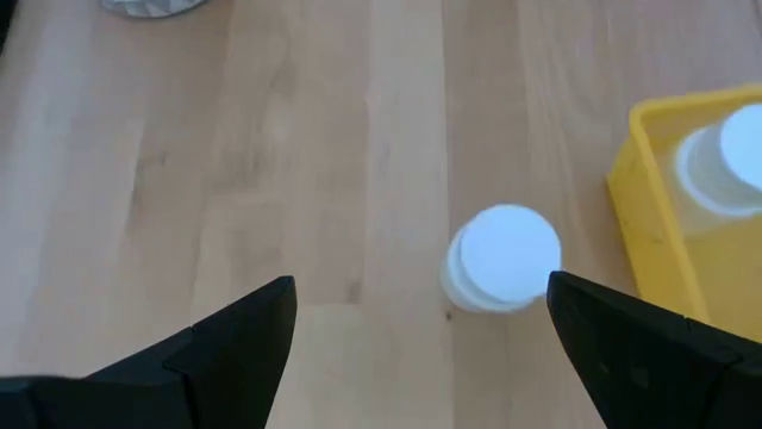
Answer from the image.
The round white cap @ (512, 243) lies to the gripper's right.
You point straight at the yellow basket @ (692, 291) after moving 10.2 centimetres right and 1.7 centimetres down.
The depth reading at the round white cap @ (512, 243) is 13.1 centimetres.
